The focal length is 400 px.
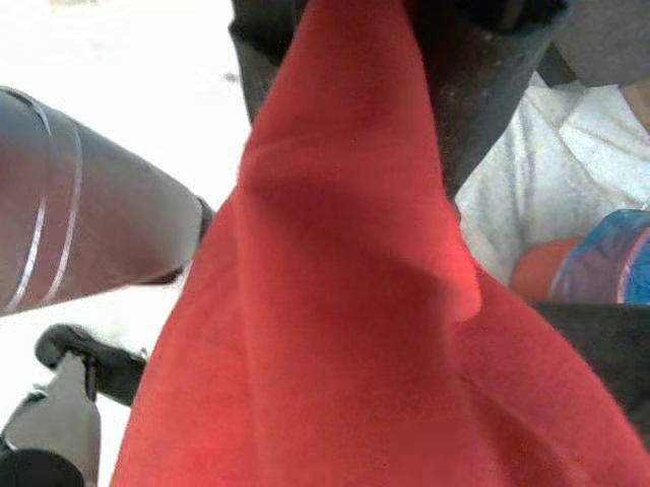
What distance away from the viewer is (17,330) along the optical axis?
0.569m

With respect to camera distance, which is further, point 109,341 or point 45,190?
point 109,341

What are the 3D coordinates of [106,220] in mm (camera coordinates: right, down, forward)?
(-93, -11, 166)

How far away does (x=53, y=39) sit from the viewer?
1.934 ft

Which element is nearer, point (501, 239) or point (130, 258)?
point (130, 258)

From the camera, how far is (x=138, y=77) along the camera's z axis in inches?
24.15

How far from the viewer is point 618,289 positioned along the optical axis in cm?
53.6

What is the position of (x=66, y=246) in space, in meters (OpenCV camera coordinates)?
(-0.098, 0.000, 0.148)

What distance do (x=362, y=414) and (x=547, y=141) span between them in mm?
906

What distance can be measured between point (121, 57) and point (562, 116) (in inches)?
32.75

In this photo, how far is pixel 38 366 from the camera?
0.577 meters

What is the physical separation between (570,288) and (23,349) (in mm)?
809

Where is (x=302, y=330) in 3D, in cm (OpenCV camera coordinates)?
(-0.4, 1.4, 6.7)

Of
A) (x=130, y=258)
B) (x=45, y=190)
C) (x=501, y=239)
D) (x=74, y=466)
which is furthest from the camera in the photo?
(x=501, y=239)

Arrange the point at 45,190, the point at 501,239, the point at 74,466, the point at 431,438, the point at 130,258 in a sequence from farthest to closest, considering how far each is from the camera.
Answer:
1. the point at 501,239
2. the point at 74,466
3. the point at 130,258
4. the point at 45,190
5. the point at 431,438

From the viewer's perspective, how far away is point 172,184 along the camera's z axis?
9.11 inches

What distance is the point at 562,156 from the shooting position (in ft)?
2.691

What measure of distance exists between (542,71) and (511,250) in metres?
0.363

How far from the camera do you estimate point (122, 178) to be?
17.8cm

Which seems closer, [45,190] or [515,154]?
[45,190]

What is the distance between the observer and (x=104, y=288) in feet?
0.580

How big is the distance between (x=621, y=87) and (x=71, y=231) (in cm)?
106.7

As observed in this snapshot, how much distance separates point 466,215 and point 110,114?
635 millimetres
